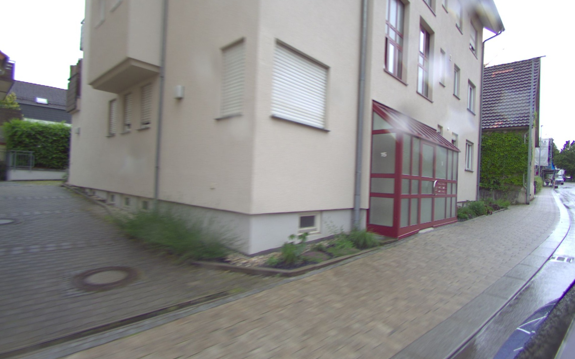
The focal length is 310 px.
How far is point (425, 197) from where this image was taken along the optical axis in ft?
24.9

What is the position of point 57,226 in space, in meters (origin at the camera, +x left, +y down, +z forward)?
(4.70, 0.92, 6.15)

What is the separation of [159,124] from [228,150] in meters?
2.64

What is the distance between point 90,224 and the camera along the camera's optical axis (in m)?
6.52

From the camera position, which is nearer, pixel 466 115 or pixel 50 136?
pixel 466 115

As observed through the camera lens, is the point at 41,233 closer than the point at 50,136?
Yes

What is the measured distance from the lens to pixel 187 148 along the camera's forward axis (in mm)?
6077

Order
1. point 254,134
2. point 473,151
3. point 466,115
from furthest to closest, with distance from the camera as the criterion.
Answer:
point 473,151 > point 466,115 > point 254,134

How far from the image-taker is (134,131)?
316 inches

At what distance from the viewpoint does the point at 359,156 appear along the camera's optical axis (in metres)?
6.81

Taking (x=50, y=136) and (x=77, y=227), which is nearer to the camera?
(x=77, y=227)

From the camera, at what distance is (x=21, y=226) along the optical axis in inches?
235

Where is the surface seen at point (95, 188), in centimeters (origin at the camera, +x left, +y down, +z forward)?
(668, 31, 1049)

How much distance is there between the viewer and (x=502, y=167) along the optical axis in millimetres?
18714

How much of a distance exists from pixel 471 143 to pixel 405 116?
370 inches

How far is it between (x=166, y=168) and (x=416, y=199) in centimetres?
565

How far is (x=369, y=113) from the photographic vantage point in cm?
686

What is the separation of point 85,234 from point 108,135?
4818 mm

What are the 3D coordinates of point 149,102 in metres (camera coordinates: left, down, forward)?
(3.45, -1.86, 7.55)

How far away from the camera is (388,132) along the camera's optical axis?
22.2 ft

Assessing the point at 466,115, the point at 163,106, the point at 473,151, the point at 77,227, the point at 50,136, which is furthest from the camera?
the point at 50,136

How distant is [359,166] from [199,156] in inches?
135

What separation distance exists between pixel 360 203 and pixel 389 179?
810 mm
